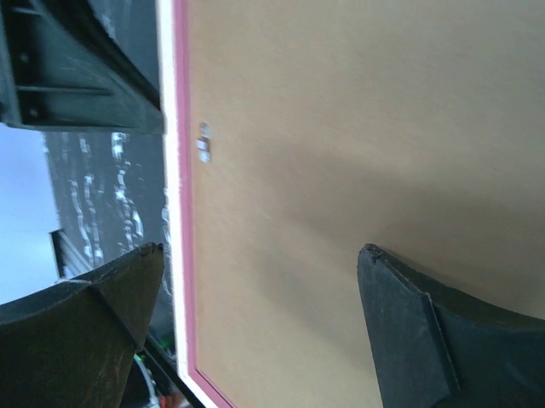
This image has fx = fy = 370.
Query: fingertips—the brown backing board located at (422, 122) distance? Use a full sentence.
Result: The distance separating the brown backing board located at (422, 122) from the fingertips is 3.1 in.
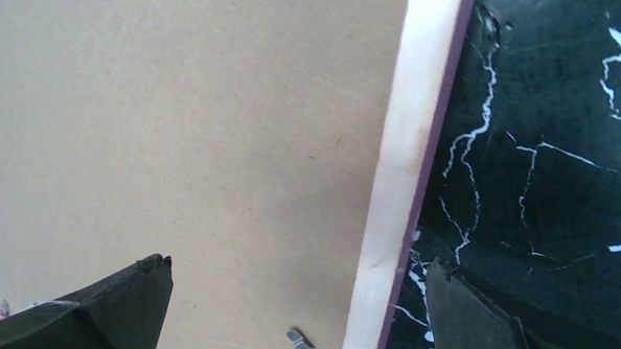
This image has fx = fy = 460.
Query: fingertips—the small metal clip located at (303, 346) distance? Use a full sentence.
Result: The distance separating the small metal clip located at (303, 346) from the fingertips is 3.6 in.
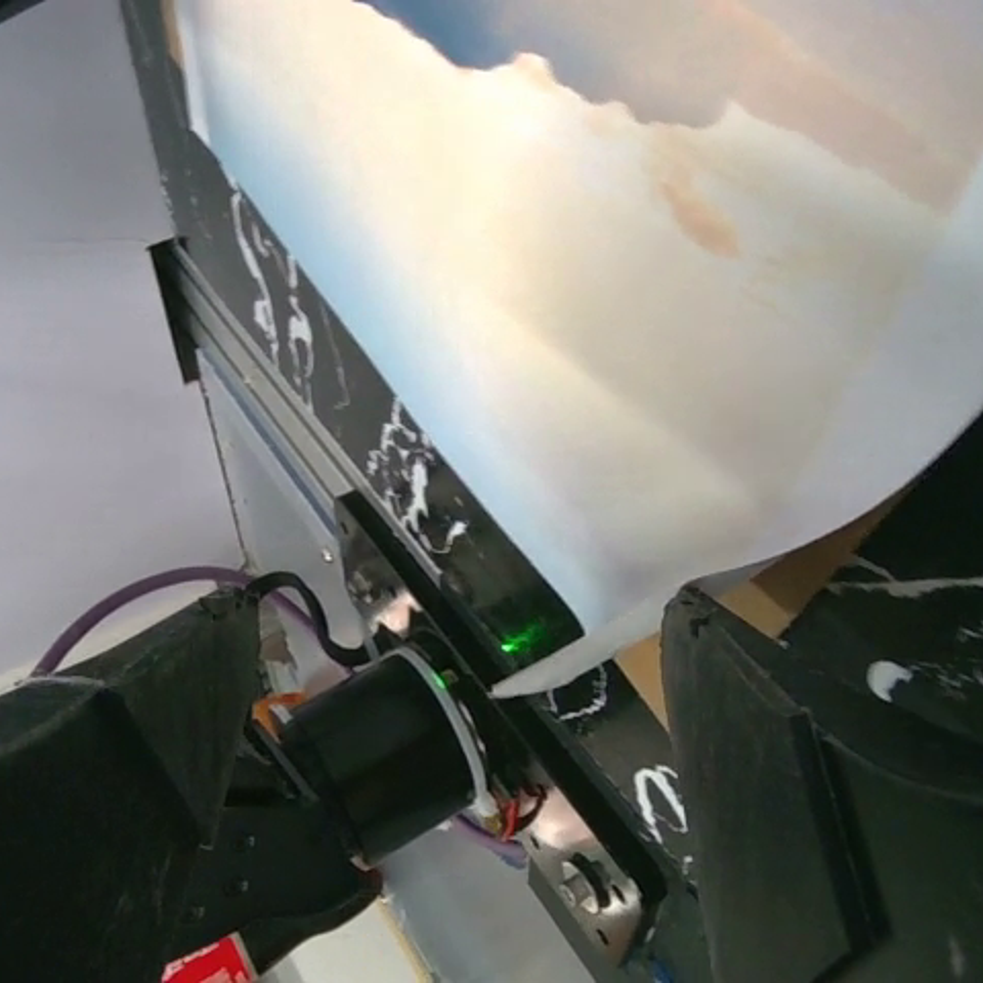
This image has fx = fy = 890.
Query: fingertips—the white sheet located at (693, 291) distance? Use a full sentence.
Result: The distance separating the white sheet located at (693, 291) from the fingertips is 2.6 in.
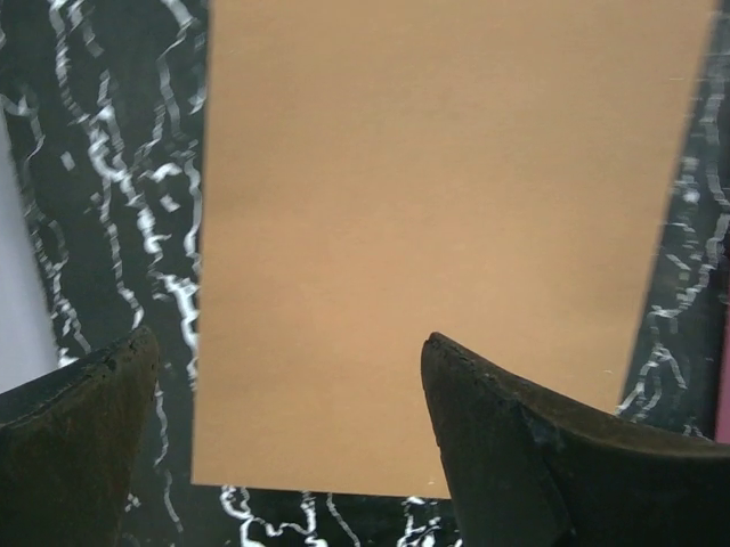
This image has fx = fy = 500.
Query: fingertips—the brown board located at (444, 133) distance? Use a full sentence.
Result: The distance separating the brown board located at (444, 133) from the fingertips is 8.6 in.
